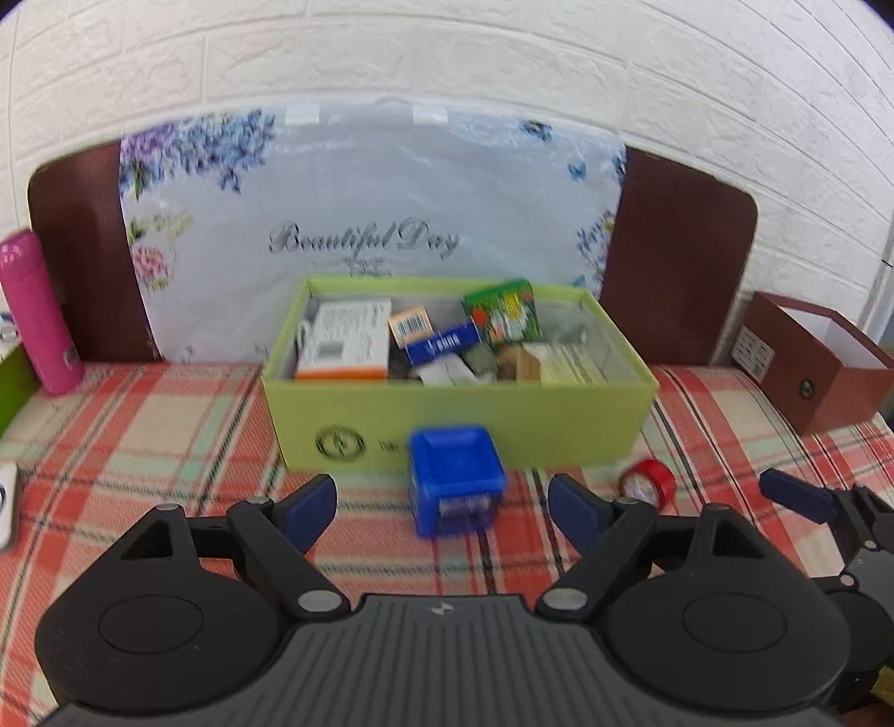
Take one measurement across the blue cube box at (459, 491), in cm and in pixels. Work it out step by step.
True size ≈ 7.2 cm
Edge pixels: (450, 428), (465, 533)
Size in the image = √((465 - 450)² + (533 - 428)²) = 106 px
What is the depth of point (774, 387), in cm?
41.3
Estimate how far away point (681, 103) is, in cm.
31.1
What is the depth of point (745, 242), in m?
0.39
